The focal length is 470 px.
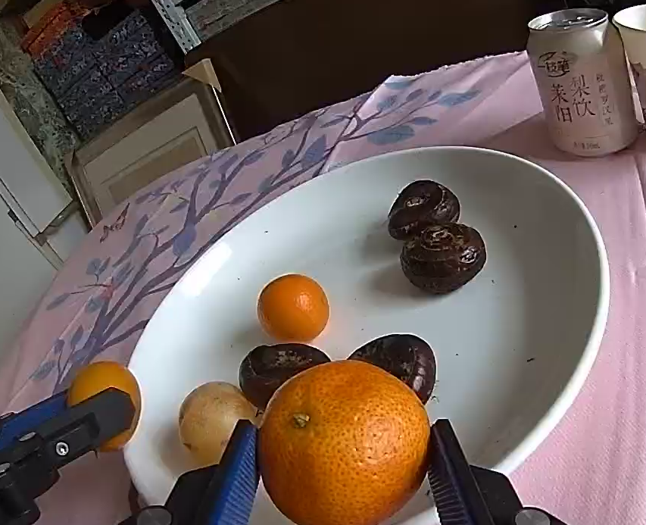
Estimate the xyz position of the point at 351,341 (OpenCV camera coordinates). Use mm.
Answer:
(14, 40, 233)

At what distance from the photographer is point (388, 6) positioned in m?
0.949

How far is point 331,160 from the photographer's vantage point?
42.0cm

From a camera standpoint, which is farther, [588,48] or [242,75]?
[242,75]

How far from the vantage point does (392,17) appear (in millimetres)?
962

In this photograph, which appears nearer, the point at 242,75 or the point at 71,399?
the point at 71,399

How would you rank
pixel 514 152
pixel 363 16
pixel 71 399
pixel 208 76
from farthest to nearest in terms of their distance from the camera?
pixel 208 76, pixel 363 16, pixel 514 152, pixel 71 399

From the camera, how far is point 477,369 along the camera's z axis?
18.4 centimetres

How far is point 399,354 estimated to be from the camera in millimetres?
179

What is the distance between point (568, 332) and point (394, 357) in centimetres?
6.9

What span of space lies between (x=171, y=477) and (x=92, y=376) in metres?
0.059

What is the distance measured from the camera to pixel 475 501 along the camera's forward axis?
76 mm

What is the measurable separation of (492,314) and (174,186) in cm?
48.7

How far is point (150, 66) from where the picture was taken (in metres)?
1.275

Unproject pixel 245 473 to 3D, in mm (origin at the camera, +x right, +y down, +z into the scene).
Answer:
(-18, 47, 97)

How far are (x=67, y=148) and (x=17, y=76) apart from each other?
341 mm

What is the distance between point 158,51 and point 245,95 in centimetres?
35.2

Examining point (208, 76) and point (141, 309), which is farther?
point (208, 76)

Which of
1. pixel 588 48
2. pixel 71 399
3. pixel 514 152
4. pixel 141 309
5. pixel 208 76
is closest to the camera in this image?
pixel 71 399

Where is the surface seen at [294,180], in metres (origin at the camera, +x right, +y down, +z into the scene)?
(-0.027, -0.077, 0.433)

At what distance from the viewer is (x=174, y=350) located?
0.907 feet

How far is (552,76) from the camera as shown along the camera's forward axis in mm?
247

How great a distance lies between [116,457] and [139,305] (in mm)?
159
